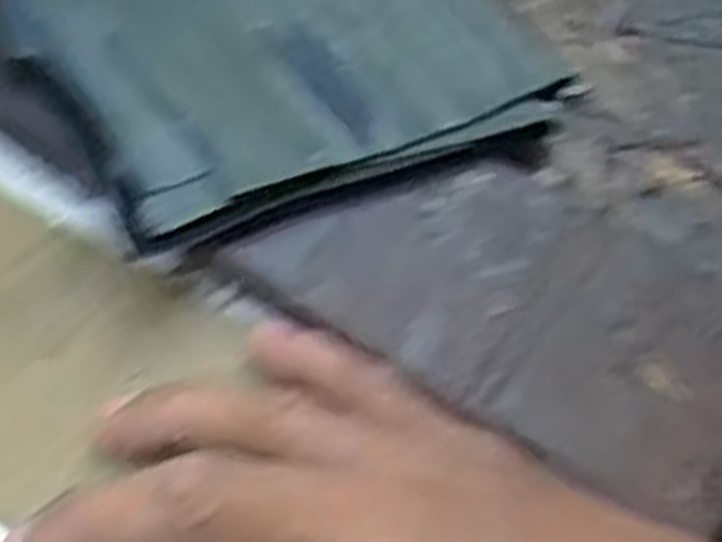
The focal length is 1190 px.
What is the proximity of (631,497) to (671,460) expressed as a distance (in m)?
0.015

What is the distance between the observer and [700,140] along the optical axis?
39.8cm

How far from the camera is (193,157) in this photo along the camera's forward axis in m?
0.344

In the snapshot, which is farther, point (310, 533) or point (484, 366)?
point (484, 366)

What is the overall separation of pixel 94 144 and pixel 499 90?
0.413 feet

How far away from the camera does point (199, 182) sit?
1.110 ft

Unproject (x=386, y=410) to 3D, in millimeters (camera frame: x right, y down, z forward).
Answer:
(6, 35, 302)

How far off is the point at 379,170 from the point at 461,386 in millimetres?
74

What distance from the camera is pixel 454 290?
1.104 ft

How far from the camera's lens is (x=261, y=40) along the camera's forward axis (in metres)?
0.379

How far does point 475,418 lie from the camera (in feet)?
1.022

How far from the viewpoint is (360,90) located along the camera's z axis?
36.4cm

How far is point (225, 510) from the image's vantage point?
264 mm

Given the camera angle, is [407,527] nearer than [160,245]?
Yes

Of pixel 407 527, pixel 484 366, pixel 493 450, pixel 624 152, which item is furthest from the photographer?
pixel 624 152

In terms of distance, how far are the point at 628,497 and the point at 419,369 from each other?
2.46 inches

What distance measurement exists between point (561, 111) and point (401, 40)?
64 mm

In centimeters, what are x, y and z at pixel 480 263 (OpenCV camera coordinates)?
(3.4, -0.2, 34.3)

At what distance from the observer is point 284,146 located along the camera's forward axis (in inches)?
13.76

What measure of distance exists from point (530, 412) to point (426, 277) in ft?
0.162

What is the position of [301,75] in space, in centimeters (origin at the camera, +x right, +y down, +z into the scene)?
(-1.9, -6.1, 36.7)

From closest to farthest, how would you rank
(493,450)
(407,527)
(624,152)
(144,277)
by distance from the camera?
(407,527), (493,450), (144,277), (624,152)
